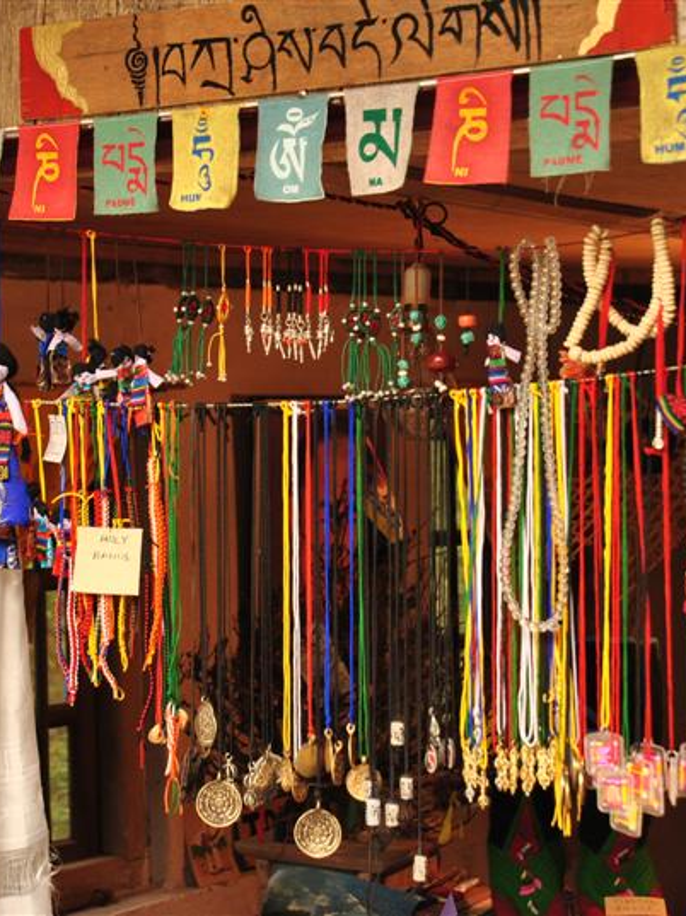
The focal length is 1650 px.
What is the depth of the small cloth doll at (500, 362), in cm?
288.1
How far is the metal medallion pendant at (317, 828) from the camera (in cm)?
321.3
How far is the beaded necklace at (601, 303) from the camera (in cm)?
266.2
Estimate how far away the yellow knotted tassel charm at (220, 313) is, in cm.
348.8
